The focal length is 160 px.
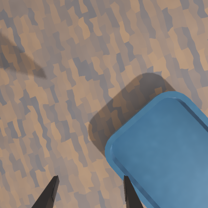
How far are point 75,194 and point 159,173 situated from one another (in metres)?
0.121

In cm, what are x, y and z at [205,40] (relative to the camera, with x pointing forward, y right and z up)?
(19.0, 12.4, 7.8)

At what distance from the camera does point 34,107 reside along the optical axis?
23.2 centimetres

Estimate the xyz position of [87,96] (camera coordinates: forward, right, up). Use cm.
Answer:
(21.7, -2.2, 1.0)

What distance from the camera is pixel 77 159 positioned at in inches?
8.71

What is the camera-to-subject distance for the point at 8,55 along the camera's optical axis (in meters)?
0.238

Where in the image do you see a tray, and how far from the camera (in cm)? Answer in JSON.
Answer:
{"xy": [187, 167], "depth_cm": 19.2}

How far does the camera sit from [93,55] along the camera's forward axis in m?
0.216

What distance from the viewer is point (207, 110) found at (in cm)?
19.0

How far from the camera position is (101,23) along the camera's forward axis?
21.3 centimetres

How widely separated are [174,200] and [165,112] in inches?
4.52

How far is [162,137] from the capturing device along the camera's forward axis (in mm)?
197

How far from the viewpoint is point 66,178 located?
0.736ft
